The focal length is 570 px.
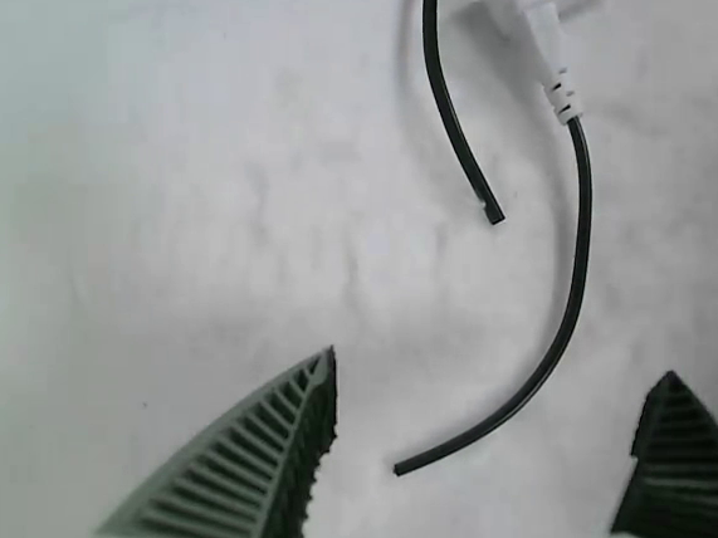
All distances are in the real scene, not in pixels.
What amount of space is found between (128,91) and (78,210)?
0.153 feet

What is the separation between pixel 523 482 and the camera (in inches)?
6.21

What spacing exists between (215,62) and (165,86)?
20 mm

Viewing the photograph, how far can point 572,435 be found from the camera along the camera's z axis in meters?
0.16

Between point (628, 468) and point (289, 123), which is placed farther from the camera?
point (289, 123)

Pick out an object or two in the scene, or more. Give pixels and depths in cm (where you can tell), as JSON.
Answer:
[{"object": "black cord", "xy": [558, 338]}, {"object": "white plug", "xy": [553, 8], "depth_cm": 16.8}]

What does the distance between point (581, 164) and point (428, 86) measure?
0.188 feet

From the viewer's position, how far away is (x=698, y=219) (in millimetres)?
172

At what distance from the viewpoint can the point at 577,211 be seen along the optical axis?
0.18m

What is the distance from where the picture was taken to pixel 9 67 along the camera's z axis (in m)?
0.21

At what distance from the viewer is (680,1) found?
0.629ft

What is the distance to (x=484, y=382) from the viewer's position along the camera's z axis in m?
0.17

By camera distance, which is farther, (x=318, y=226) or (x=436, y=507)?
(x=318, y=226)

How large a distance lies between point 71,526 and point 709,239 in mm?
207

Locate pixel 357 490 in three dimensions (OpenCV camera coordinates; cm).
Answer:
(0.0, 6.3, 16.2)

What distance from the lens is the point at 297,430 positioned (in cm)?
10.1

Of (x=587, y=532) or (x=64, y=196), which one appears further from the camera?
(x=64, y=196)

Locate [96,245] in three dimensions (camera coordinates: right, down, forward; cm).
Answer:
(-8.7, -0.8, 19.0)
